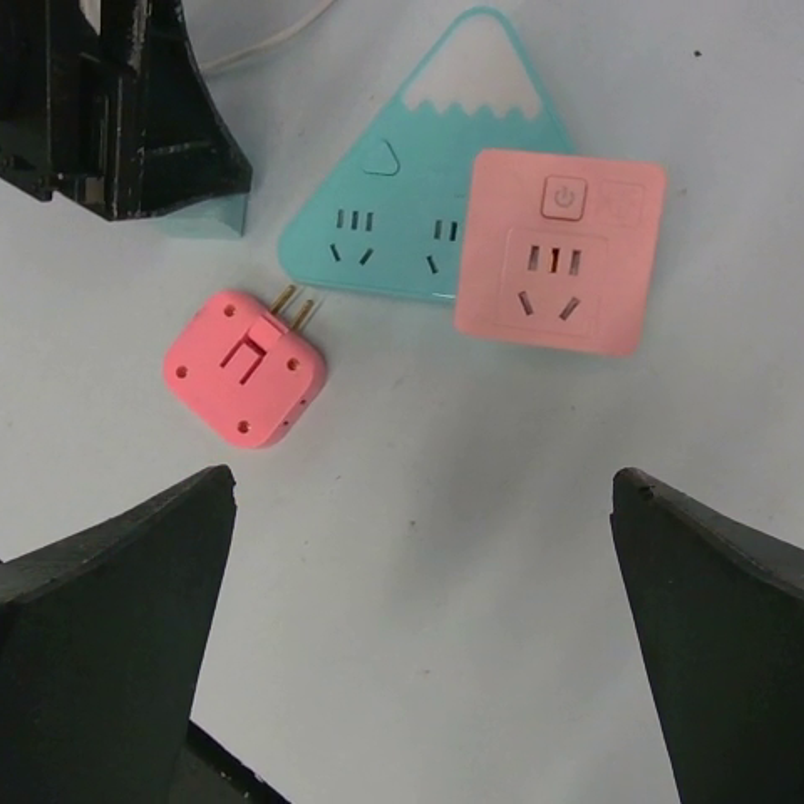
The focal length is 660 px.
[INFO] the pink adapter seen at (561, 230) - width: 5.8 centimeters
